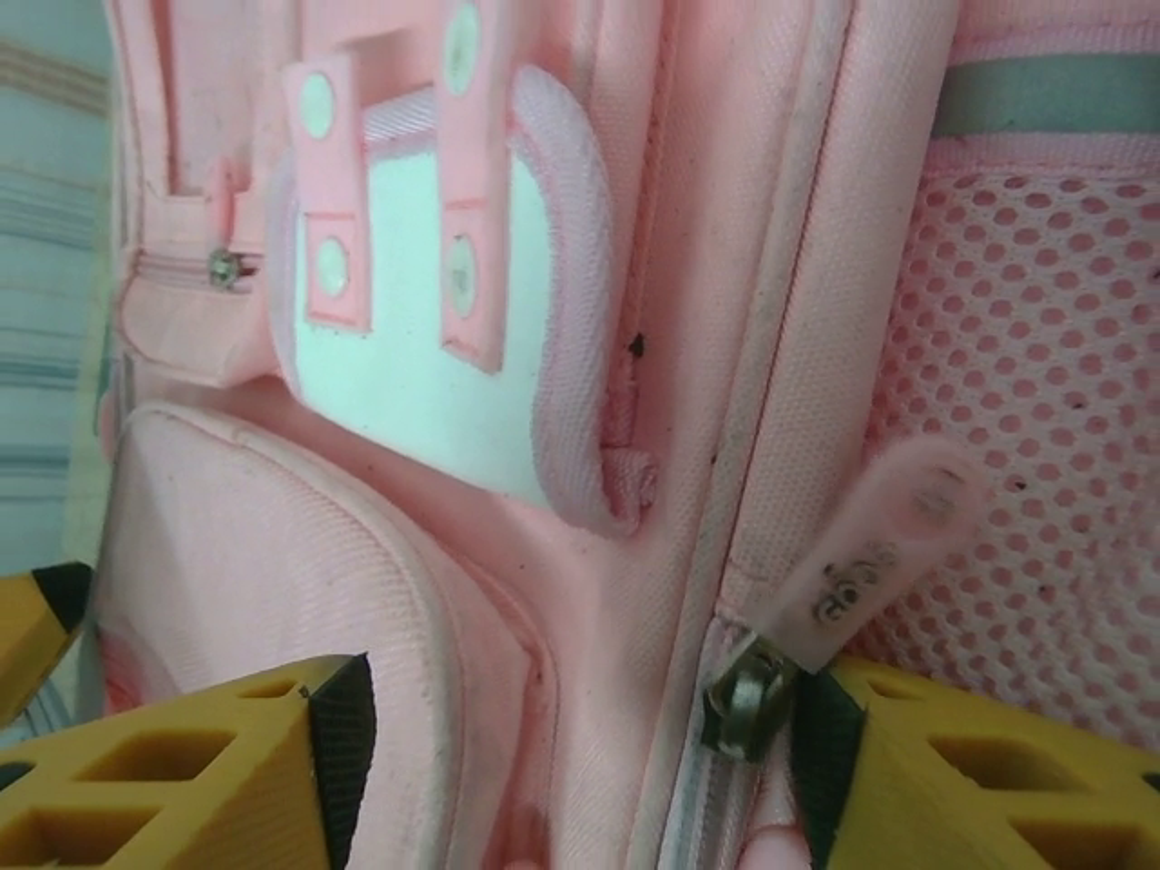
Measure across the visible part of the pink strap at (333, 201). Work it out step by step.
Actual size ≈ 5.5 cm
Endpoints: (319, 59), (346, 327)
Size in the image = √((346 - 319)² + (327 - 59)²) = 269 px
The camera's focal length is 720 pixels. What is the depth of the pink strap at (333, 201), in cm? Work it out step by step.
Depth = focal length × actual size / size in the image = 720 × 5.5 / 269 = 14.7 cm
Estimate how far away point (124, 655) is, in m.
0.239
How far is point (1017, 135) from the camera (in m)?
0.080
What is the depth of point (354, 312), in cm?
14.7
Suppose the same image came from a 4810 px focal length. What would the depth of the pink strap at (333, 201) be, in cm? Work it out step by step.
Depth = focal length × actual size / size in the image = 4810 × 5.5 / 269 = 98.3 cm
